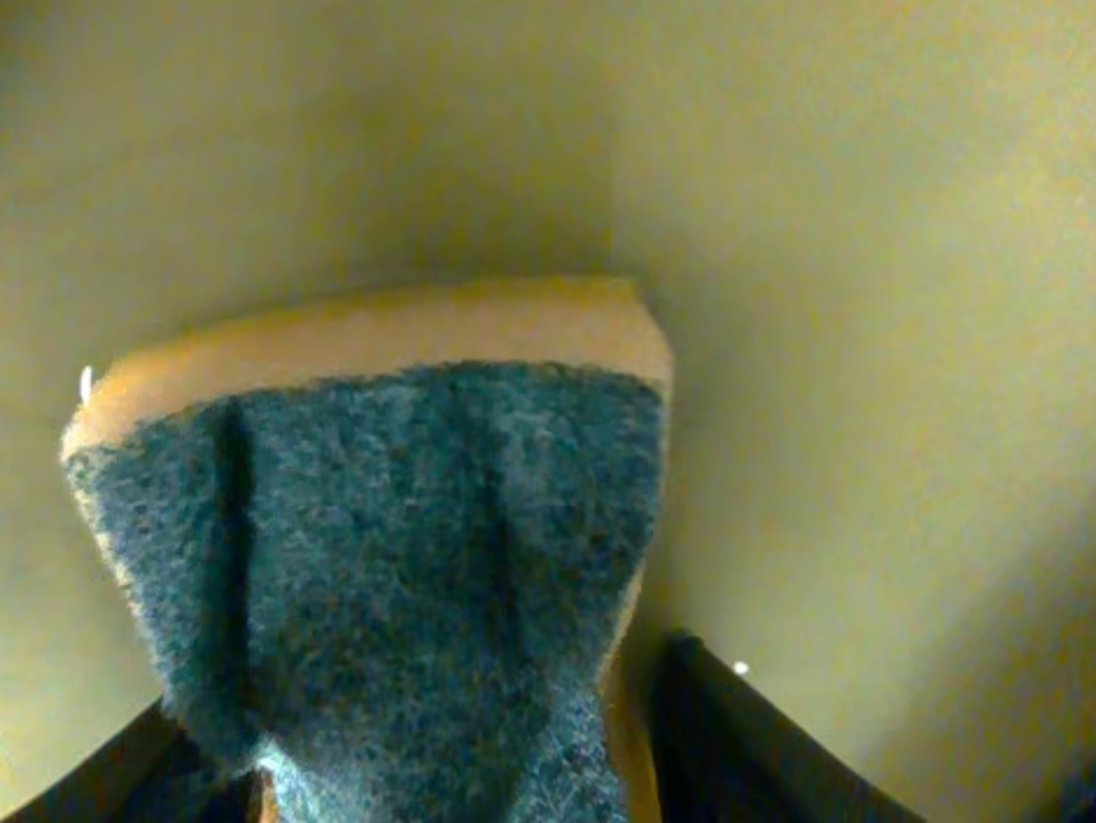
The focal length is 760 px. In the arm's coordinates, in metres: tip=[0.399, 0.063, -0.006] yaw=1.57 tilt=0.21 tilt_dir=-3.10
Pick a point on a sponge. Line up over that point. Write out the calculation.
Sponge: pixel (413, 521)
Where the gripper would land: (456, 672)
Error right in the picture ≈ -0.004 m
Error up in the picture ≈ 0.030 m
Picture right, in the arm's axes = (cos(yaw), sin(yaw)) = (cos(1.57), sin(1.57)) = (0.001, 1.000)
Picture up, in the arm's axes = (-sin(yaw), cos(yaw)) = (-1.000, 0.001)
Move = error right · picture right + error up · picture up = -0.004 · (0.001, 1.000) + 0.030 · (-1.000, 0.001) = (-0.030, -0.004) m
New position = tip + move = (0.399, 0.063) + (-0.030, -0.004) = (0.369, 0.059) m
Length of the move = √((-0.030)² + (-0.004)²) = 0.030 m
Already lined up (within 0.02 m)? 0.030 ≥ 0.02, so no
